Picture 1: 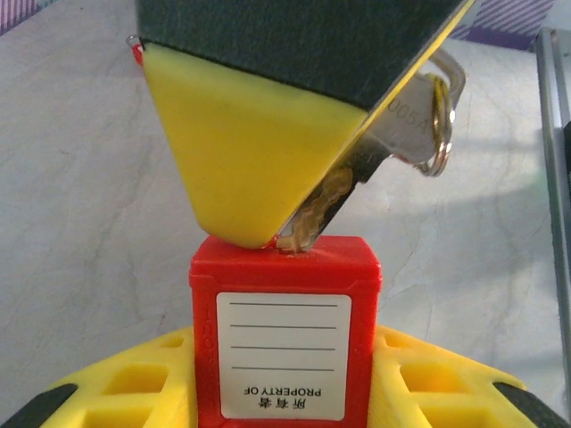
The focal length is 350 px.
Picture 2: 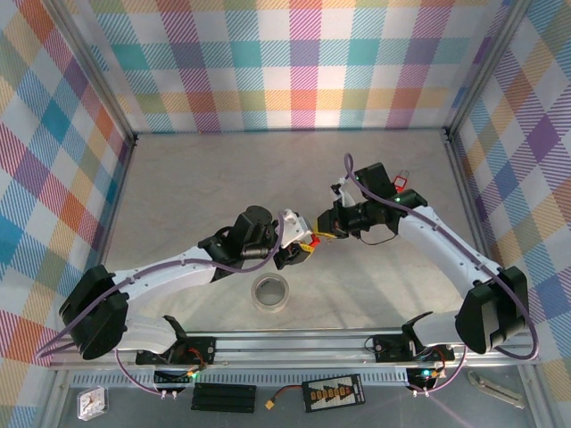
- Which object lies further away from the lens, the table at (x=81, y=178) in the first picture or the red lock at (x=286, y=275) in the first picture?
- the table
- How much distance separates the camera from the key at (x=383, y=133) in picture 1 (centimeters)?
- 7.2 cm
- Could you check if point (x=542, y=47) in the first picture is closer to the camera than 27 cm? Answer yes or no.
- no
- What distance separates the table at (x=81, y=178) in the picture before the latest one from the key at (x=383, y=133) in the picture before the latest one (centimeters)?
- 34.3 cm
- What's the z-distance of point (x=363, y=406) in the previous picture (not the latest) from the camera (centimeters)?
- 7.2 cm
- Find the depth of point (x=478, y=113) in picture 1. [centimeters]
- 39.1 cm
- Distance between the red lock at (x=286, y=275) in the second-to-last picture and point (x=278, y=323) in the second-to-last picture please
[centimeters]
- 1.0 cm
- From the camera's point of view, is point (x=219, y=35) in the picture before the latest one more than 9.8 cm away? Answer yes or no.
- no
